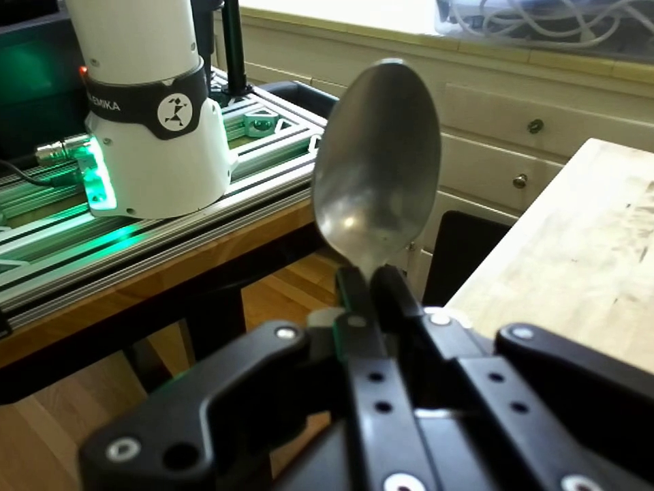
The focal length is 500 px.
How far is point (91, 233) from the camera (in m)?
0.533
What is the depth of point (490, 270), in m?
0.492
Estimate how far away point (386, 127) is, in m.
0.163
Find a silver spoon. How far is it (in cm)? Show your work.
Position in the image: (379, 154)
Endpoints: (352, 263), (406, 65)
Size in pixels = √((406 - 352)² + (263 - 65)²) = 205 px
Actual size ≈ 6.6 cm
Depth = focal length × actual size / size in pixels = 500 × 6.6 / 205 = 16.1 cm
